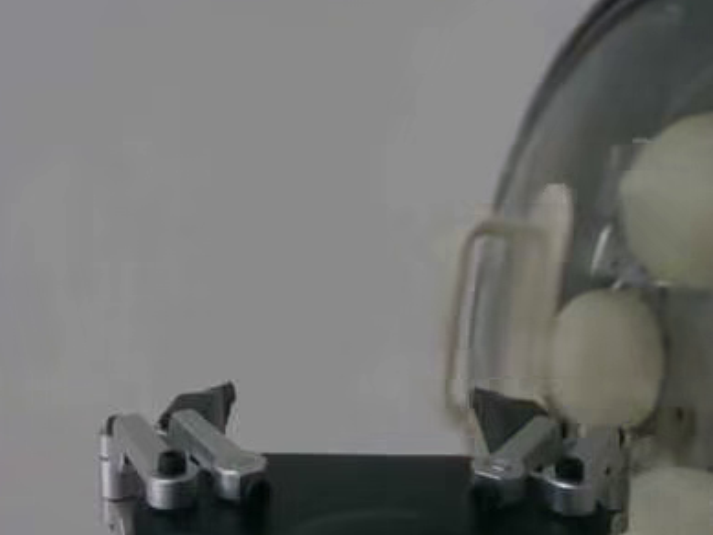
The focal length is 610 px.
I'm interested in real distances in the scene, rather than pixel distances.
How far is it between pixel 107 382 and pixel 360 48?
35.9cm

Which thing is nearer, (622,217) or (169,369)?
(622,217)

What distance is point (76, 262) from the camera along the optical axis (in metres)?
0.495

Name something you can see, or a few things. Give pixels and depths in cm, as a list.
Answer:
- baozi (708, 196): 24.7 cm

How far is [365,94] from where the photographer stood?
1.672ft

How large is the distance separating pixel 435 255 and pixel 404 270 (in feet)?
0.100

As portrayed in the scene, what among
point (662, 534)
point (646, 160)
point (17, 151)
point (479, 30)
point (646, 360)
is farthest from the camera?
point (479, 30)

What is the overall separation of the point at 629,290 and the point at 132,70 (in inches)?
15.79

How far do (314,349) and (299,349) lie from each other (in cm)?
1.3

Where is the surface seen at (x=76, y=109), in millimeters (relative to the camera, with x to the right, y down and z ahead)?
(-230, -129, 478)

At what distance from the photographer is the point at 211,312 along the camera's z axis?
0.516 metres

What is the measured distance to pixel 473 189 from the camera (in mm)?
533

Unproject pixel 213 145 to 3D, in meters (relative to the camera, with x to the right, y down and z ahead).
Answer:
(-0.120, -0.102, 0.496)

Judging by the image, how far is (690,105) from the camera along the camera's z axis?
298 millimetres

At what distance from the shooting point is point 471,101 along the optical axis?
1.720ft

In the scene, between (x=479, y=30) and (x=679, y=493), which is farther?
(x=479, y=30)

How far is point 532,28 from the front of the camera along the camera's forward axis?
20.65 inches

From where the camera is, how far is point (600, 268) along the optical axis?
0.344 meters
